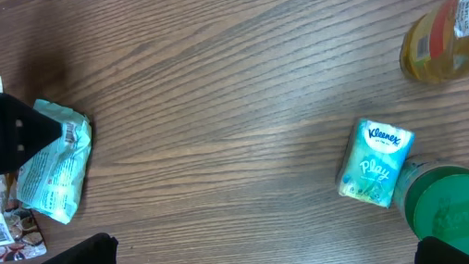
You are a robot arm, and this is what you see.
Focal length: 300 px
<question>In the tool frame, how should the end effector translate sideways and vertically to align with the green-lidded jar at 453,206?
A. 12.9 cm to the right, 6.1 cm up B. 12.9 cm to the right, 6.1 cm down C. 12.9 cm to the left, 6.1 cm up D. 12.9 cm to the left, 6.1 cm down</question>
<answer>B</answer>
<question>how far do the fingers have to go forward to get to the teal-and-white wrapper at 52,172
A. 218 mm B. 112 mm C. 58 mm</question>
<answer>A</answer>
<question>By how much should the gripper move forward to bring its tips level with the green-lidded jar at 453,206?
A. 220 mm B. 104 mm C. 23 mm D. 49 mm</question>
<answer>B</answer>
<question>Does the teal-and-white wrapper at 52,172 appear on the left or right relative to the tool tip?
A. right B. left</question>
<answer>B</answer>
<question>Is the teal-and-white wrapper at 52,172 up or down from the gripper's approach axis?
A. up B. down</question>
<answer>B</answer>
